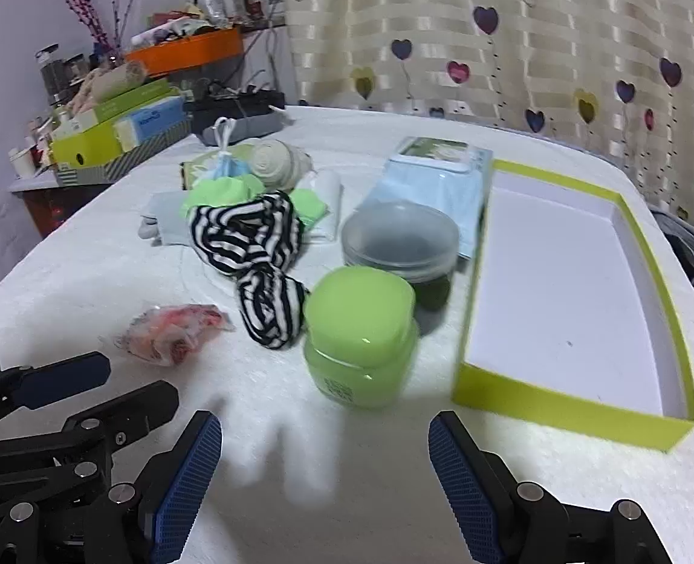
The estimated depth of point [59, 306] from the camera is 27.3 cm.
distance from point [548, 91] to point [59, 306] is roughly 84.9 cm
Of point [581, 471] and point [548, 91], the camera is farther from point [548, 91].
Looking through the camera, point [436, 529] is about 13.7 cm away.
Weighing point [290, 167] against point [595, 97] for camera distance, the nearer is point [290, 167].
The distance from point [595, 97] to point [154, 122] is 86.4 cm.
The estimated depth of point [154, 122] from the camera is 58.2 cm.
